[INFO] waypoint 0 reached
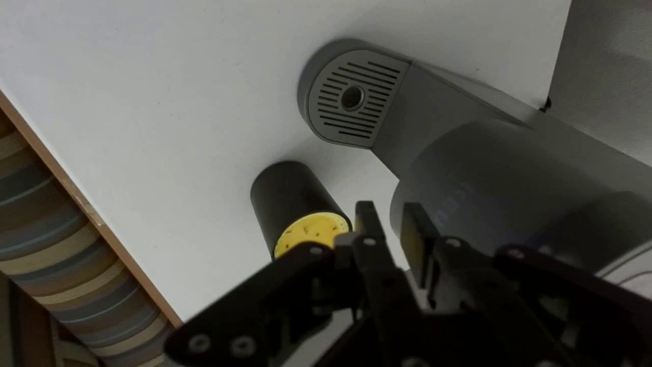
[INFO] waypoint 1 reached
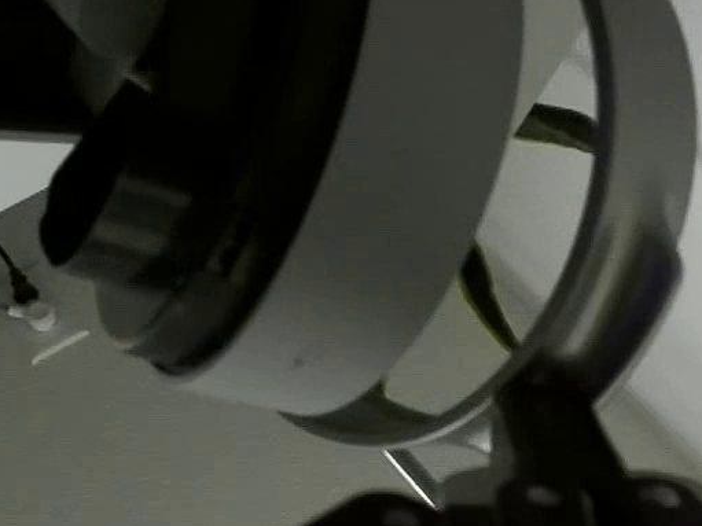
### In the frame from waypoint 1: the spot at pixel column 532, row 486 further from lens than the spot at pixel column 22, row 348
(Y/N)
N

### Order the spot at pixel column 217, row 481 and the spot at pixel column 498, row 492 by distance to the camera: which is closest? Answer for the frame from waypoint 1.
Pretty sure it's the spot at pixel column 498, row 492.

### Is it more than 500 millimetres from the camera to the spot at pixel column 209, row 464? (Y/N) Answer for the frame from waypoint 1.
Y

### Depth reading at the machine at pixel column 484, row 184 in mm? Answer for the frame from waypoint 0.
Roughly 198 millimetres from the viewpoint.

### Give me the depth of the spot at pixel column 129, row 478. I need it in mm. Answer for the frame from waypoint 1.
Somewhere near 1029 millimetres.

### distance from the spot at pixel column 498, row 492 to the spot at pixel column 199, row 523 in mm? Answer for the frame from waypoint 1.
They're about 932 millimetres apart.

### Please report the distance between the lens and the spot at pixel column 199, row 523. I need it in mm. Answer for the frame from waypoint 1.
Estimated at 1013 millimetres.

